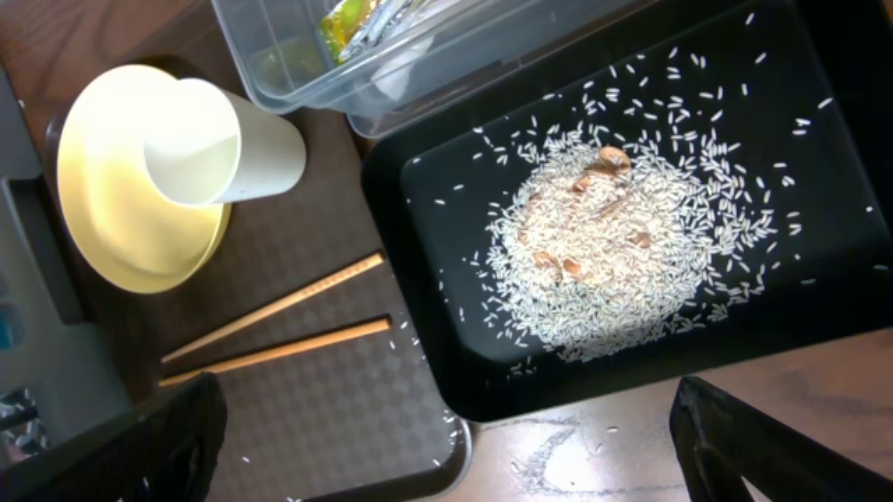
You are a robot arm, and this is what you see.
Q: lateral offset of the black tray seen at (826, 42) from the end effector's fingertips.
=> 19.8 cm to the right
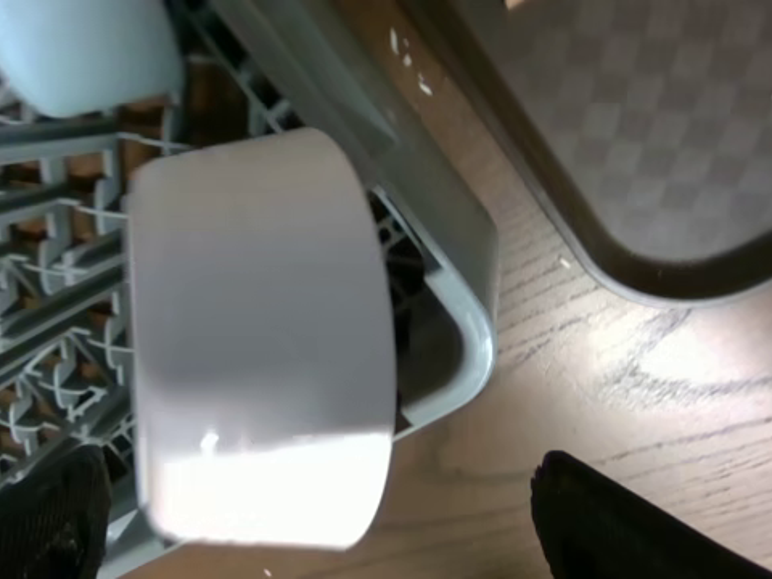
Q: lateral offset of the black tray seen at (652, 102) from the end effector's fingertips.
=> 12.7 cm to the right
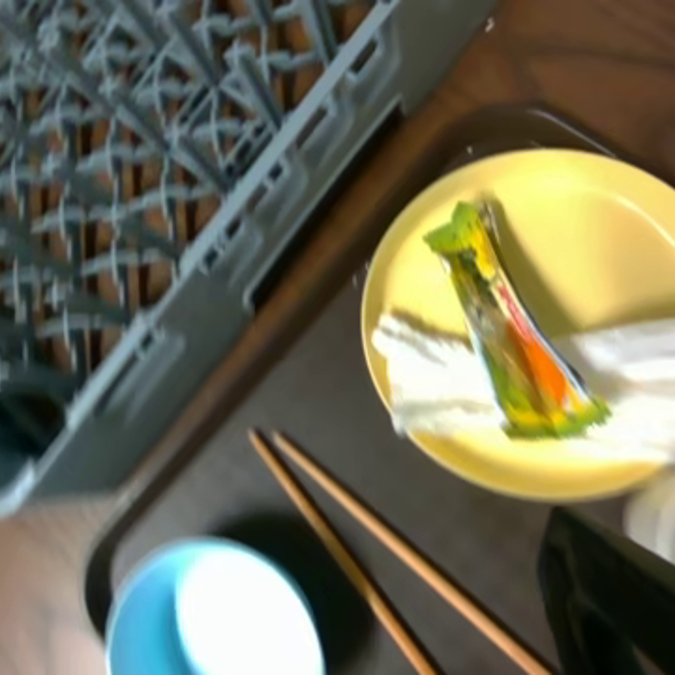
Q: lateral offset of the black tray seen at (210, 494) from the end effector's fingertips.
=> 2.5 cm to the left
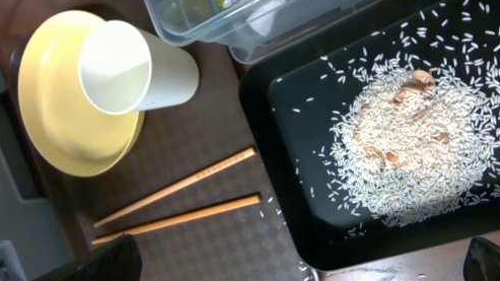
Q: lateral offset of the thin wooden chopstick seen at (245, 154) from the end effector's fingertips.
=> 5.4 cm to the left
